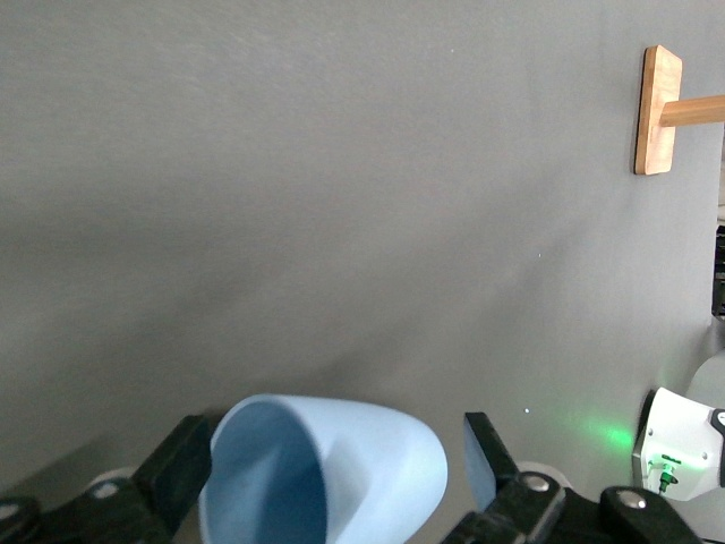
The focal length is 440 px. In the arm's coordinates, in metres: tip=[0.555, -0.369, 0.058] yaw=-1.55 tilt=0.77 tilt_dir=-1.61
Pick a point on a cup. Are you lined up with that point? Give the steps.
Cup: at (341, 472)
Spot straight below the gripper: (335, 441)
Error right in the picture ≈ -0.003 m
Error up in the picture ≈ -0.009 m
Picture right, in the arm's axes = (cos(yaw), sin(yaw)) = (cos(-1.55), sin(-1.55)) = (0.021, -1.000)
Picture up, in the arm's axes = (-sin(yaw), cos(yaw)) = (1.000, 0.021)
Move = error right × picture right + error up × picture up = -0.003 × (0.021, -1.000) + (-0.009) × (1.000, 0.021) = (-0.009, 0.003) m
Goal = tip + move = (0.555, -0.369) + (-0.009, 0.003) = (0.546, -0.366) m
Length of the move = √((-0.009)² + 0.003²) = 0.009 m
Lined up (within 0.02 m)? 0.009 < 0.02, so yes
